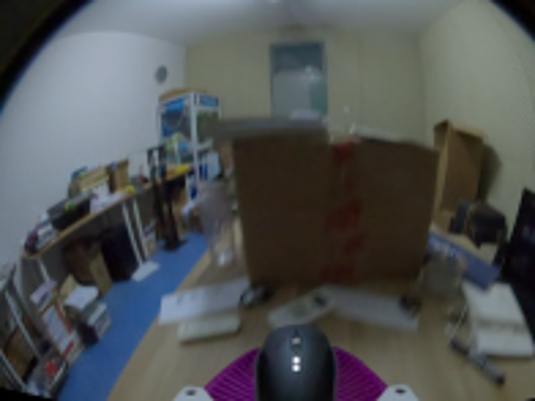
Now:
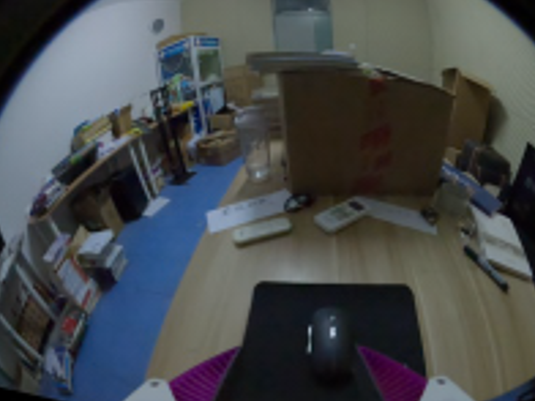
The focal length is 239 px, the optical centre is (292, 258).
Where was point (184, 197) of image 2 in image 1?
[172, 266]
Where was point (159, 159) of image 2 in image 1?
[153, 222]
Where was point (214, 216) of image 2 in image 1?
[167, 304]
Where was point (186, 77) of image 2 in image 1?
[184, 138]
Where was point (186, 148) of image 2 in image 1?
[180, 214]
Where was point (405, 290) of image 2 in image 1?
out of view
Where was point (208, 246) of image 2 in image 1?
[154, 338]
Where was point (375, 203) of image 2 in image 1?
[345, 294]
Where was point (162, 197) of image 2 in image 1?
[152, 262]
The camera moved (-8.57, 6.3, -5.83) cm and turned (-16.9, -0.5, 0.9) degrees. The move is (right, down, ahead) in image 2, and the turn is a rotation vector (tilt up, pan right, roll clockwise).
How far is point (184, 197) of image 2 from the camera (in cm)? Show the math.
Match in image 1: (172, 266)
Lens distortion: too large to triangulate
Estimated depth: about 209.2 cm
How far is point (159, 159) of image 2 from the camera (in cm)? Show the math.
Match in image 1: (153, 222)
Lens distortion: too large to triangulate
Estimated depth: about 246.9 cm
